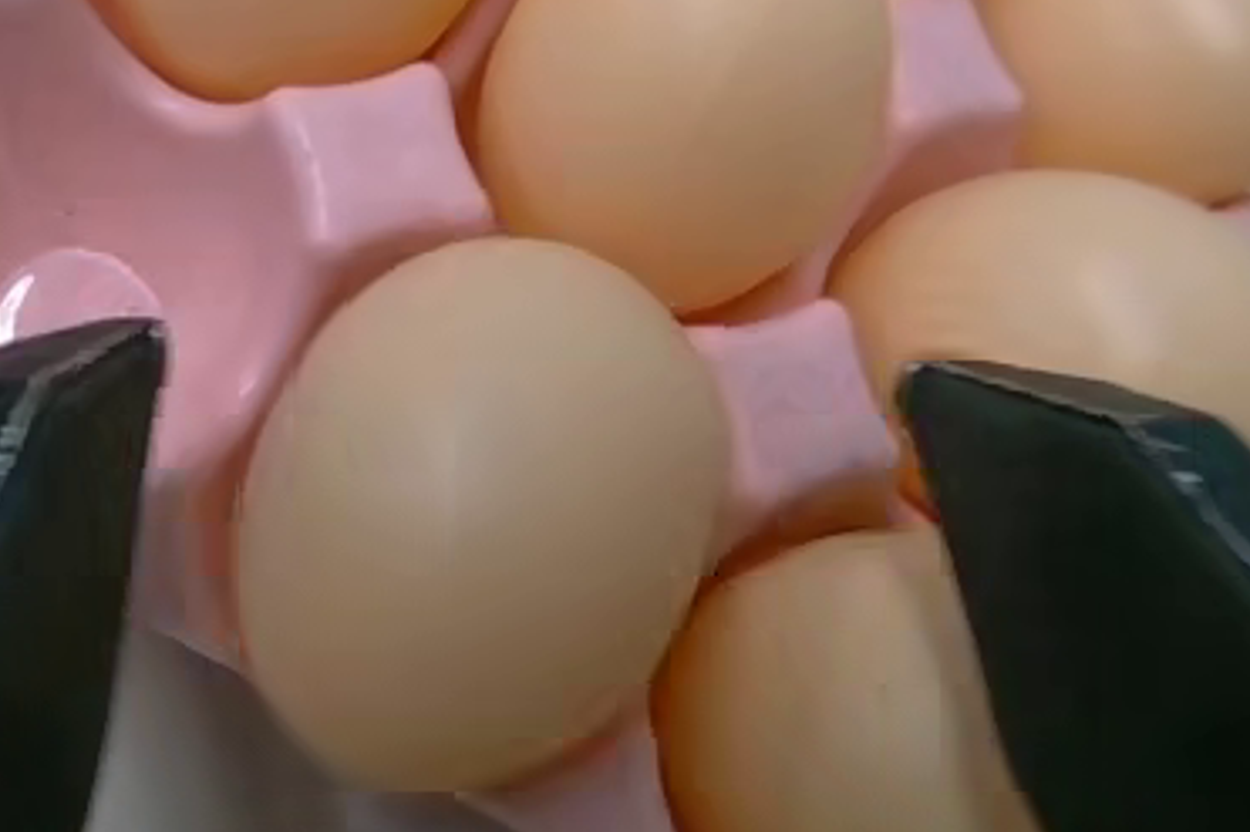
Q: the egg near column 483, row 513 how wide
a) 0.036 m
b) 0.018 m
A: a)
Q: Guess how far the egg near column 483, row 513 is from the lens.
a) 0.029 m
b) 0.097 m
c) 0.043 m
d) 0.065 m
A: b)
